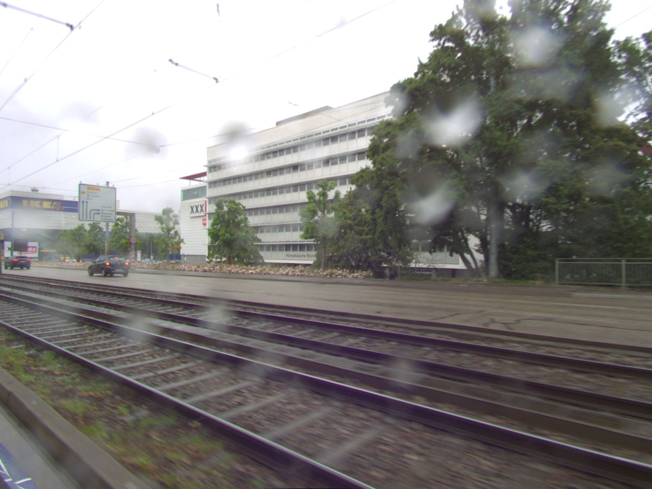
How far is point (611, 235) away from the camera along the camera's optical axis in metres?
17.9

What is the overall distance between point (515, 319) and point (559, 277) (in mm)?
11688

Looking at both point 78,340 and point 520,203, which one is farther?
point 78,340

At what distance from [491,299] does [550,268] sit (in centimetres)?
826

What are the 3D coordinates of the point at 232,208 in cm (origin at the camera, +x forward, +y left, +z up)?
(3514, 817, 304)

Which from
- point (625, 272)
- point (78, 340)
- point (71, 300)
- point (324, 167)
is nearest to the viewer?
point (71, 300)

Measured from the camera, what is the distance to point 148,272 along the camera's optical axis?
120ft

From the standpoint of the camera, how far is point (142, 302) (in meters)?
13.5

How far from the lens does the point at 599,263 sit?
18.2 m

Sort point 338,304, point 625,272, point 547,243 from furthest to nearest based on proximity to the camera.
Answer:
point 547,243, point 625,272, point 338,304

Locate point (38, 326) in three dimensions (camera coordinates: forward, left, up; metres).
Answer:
(9.18, 6.66, -1.83)

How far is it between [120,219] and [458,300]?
47.9 m

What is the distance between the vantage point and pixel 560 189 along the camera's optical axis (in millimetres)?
18154

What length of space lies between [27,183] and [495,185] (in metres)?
39.0

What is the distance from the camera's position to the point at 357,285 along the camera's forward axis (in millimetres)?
21170

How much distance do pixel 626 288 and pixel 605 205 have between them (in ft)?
11.3

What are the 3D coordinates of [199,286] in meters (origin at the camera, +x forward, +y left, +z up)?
(19.71, 6.19, -1.99)

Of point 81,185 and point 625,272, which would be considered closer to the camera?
point 625,272

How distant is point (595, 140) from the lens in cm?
1838

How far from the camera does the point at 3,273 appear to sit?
31.8 m

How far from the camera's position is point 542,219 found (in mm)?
22703

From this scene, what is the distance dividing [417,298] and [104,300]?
10.9 meters

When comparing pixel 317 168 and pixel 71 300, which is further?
pixel 317 168
